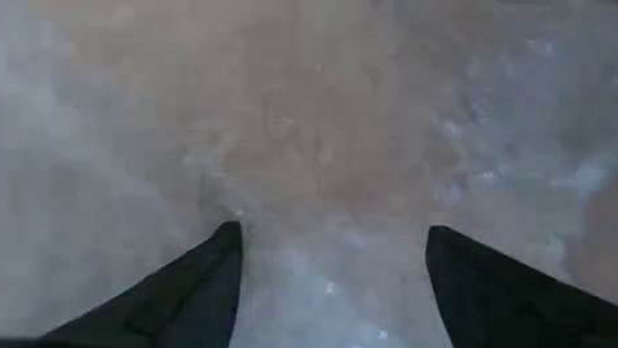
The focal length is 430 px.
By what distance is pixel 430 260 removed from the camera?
0.344 ft

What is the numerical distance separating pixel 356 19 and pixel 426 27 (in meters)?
0.022

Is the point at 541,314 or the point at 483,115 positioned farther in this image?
the point at 483,115

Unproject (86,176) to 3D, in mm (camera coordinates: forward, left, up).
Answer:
(94, 49, -1)

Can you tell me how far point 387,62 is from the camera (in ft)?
0.406

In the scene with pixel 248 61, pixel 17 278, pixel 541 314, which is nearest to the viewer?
pixel 541 314

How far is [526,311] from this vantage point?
0.224ft

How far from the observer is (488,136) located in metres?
0.130

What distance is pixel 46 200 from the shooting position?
91mm

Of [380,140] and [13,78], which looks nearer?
[13,78]

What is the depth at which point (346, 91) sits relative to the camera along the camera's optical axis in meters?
0.118

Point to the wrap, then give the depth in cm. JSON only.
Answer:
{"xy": [330, 322], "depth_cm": 10.6}

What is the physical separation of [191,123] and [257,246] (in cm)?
3.4

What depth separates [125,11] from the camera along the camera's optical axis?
0.102 meters

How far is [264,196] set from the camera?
10.7 centimetres

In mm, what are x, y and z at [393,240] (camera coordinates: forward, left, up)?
(116, -23, -18)

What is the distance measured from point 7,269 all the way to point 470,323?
0.309 feet
